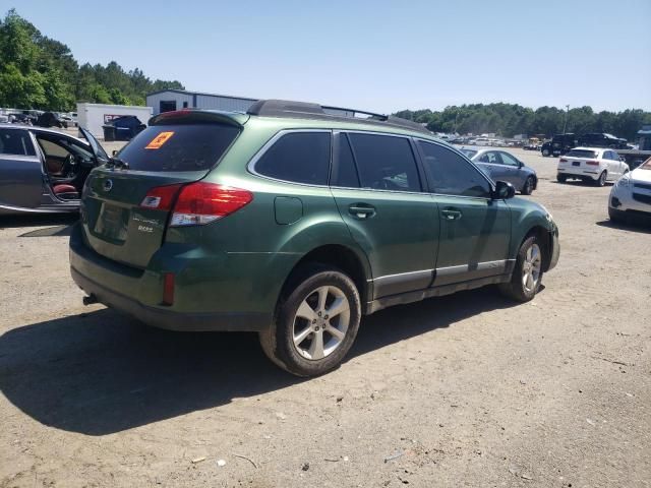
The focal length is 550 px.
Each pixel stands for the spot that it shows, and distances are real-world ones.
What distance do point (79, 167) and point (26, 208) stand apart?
143cm

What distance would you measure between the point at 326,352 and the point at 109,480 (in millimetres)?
1697

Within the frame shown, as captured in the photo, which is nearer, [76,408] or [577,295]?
[76,408]

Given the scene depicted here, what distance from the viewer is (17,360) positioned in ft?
12.9

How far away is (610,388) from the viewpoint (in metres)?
4.09

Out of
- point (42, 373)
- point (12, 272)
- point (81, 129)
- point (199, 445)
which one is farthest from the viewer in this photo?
point (81, 129)

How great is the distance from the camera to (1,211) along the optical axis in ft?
27.2

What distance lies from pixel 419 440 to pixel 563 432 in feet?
3.08

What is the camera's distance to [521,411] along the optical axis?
3648mm

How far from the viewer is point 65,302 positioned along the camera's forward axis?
527cm

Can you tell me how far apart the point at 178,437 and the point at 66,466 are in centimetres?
57

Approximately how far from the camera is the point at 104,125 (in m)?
41.0

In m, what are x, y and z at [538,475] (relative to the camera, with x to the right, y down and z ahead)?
(1.14, 1.23, 2.95)

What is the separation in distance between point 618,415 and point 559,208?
42.2ft

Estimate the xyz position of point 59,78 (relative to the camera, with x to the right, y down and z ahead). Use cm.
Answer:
(-3620, -2249, 7519)

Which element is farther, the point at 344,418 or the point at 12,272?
the point at 12,272

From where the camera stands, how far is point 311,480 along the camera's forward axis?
2783 millimetres

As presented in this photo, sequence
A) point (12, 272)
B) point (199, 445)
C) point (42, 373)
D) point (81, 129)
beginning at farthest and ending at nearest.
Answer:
point (81, 129) → point (12, 272) → point (42, 373) → point (199, 445)

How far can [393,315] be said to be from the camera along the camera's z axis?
17.9ft

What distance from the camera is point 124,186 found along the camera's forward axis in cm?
364

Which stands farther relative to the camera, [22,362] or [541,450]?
[22,362]

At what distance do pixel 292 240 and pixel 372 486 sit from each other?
60.6 inches

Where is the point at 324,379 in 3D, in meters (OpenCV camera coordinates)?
(0.00, 0.97, 3.94)
